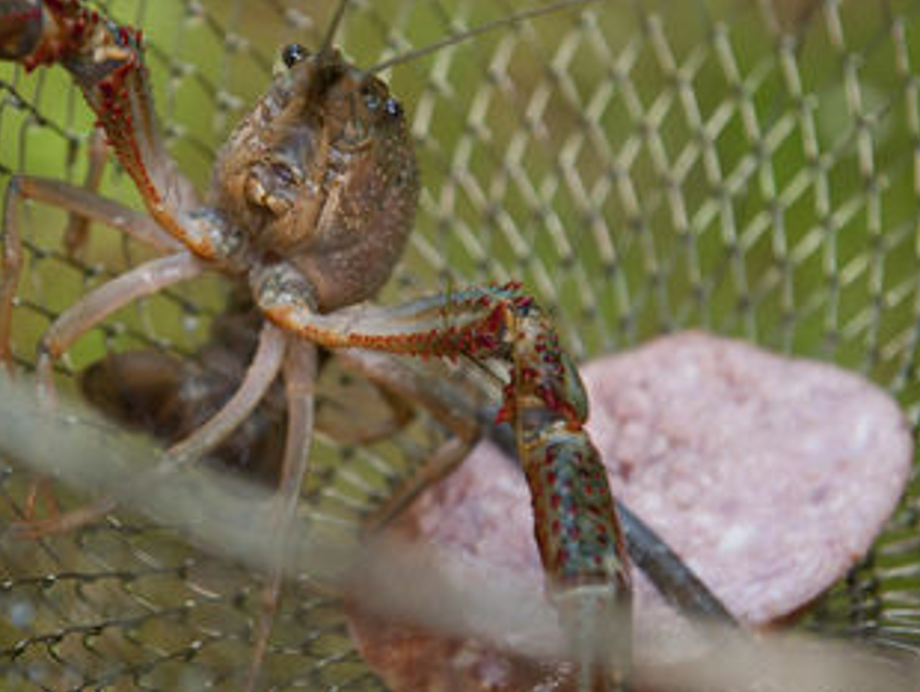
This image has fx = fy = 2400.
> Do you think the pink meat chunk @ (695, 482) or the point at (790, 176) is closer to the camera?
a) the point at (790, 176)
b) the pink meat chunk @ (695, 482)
b)
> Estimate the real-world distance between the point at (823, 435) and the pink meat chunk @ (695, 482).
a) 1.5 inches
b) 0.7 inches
b)
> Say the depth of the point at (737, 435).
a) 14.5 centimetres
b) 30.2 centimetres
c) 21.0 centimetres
b)
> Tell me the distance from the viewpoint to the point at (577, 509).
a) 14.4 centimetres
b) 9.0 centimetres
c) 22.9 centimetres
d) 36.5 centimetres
c)
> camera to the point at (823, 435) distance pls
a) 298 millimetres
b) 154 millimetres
a)
